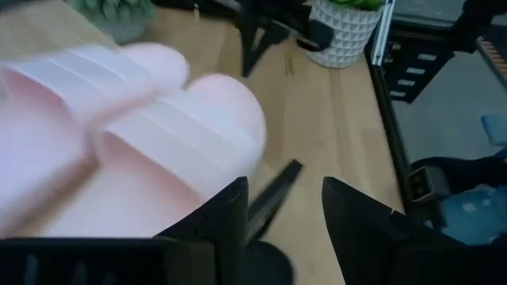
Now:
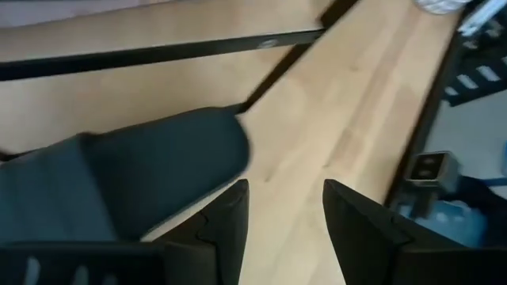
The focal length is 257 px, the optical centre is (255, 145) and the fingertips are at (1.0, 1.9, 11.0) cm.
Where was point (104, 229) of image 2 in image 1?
out of view
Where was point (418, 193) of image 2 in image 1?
[427, 207]
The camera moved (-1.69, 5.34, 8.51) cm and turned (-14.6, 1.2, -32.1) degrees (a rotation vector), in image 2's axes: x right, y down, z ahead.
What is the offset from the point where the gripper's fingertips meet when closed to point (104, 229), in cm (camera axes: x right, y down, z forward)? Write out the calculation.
Same point in image 1: out of view, so can't triangulate
Depth by eye ≈ 16.1 cm
Right of the camera = (x - centre x) · depth / focal length = (104 - 255) · 16.1 / 257 = -9.5 cm
Down from the camera = (y - centre y) · depth / focal length = (229 - 145) · 16.1 / 257 = 5.3 cm
From the fingertips = (right, down, depth) - fingertips = (-9.5, 5.3, 16.1) - (1.0, 1.9, 11.0) = (-10.5, 3.4, 5.1) cm
Between the fingers? no
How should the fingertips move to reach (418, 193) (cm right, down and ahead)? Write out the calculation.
Same point in image 1: (427, 207)
Lens distortion: small
Corrected for the turn = (427, 207) rotated by (14.6, -1.2, 32.1) degrees = (371, 217)
Shift in x = 371 - 418 = -47 px
Pixels from centre = 371 - 255 = 116 px
Depth = (focal length · move right - pixels from centre · move ahead) / shift = (257 · (-1.69) - 116 · 8.51) / (-47) = (-434.33 - 987.16) / (-47) = -1421.49 / (-47) = 30.2 cm
Right of the camera ≈ 19.3 cm
Down from the camera ≈ 5.8 cm
From the fingertips = (right, down, depth) - fingertips = (19.3, 5.8, 30.2) - (1.0, 1.9, 11.0) = (18.3, 3.9, 19.2) cm
Between the fingers? no
